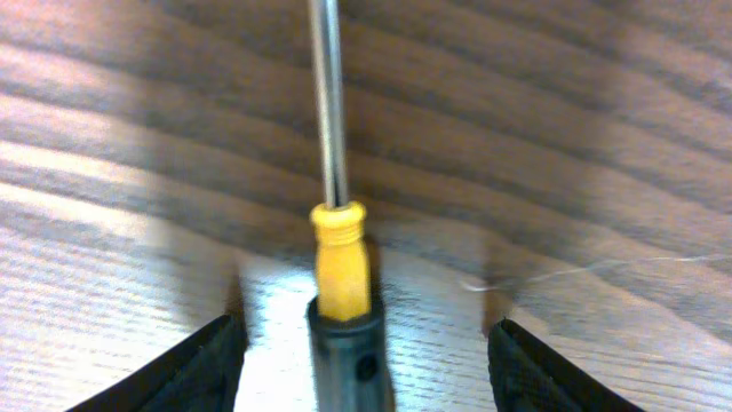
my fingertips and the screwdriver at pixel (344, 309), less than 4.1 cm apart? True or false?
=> True
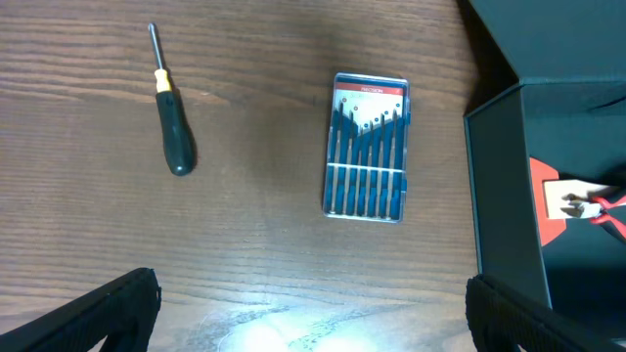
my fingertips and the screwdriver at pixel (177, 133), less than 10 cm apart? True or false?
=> False
